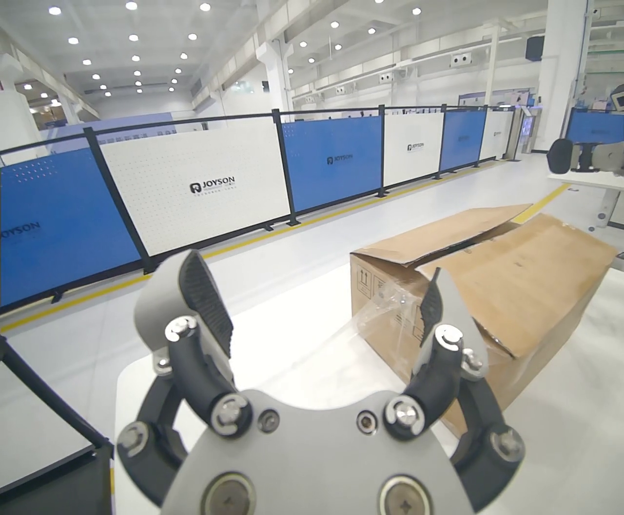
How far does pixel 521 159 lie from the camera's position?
14.079 feet

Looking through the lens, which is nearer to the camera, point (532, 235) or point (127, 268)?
point (532, 235)

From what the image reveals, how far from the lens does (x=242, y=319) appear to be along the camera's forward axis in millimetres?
485

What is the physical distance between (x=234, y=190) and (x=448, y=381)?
2.421m

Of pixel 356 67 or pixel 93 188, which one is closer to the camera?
pixel 93 188

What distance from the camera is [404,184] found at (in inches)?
142.61

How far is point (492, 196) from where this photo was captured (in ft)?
9.427

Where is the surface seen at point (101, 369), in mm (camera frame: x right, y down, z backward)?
(-1154, 600, -1166)

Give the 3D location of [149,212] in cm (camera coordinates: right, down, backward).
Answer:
(-140.0, -37.4, -188.2)

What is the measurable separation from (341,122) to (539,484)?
9.979 feet

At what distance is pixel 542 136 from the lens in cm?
451.4

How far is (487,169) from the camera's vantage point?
3903 mm

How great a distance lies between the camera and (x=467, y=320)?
3.59 inches

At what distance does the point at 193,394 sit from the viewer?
65 mm

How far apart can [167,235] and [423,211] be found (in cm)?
263.7

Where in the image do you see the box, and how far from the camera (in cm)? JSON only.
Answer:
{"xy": [488, 292], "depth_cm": 23.0}

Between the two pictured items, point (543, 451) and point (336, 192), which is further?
point (336, 192)

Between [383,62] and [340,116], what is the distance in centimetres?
557.2
